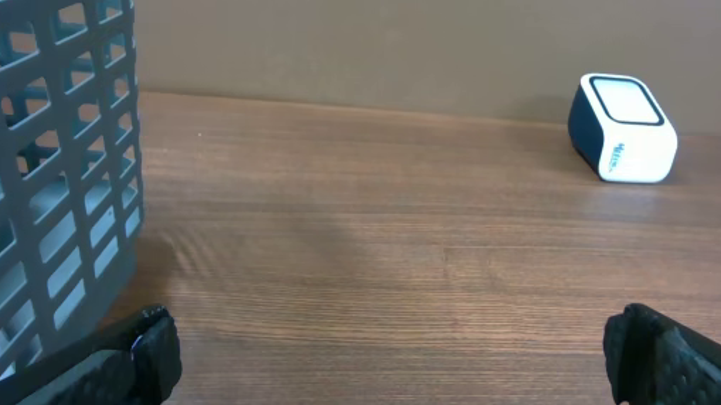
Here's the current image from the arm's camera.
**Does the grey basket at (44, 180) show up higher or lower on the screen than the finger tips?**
higher

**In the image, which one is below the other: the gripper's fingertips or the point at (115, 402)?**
the point at (115, 402)

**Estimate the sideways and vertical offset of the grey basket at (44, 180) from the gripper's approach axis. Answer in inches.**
left: 6.3 in, down: 1.0 in

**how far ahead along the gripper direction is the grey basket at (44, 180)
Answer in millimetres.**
110 mm

